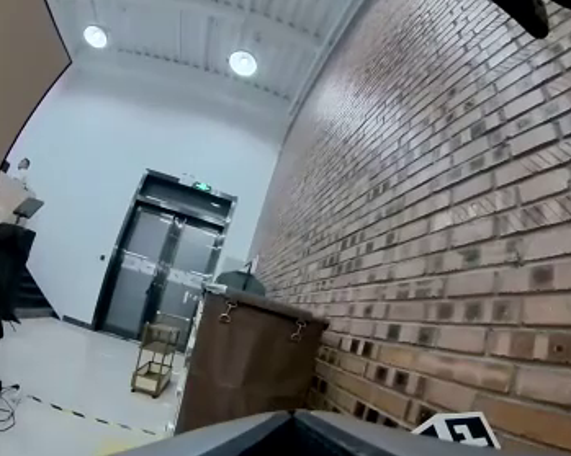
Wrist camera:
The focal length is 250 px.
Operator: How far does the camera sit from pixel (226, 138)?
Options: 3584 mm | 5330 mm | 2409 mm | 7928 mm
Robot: 5330 mm
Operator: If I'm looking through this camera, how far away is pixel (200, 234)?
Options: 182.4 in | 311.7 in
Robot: 182.4 in
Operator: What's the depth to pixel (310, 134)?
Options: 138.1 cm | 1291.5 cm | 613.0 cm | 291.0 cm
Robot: 291.0 cm
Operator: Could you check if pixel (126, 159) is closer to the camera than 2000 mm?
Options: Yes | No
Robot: No
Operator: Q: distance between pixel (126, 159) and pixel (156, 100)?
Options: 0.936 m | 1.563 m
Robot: 1.563 m
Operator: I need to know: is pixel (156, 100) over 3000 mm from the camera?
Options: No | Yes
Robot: Yes
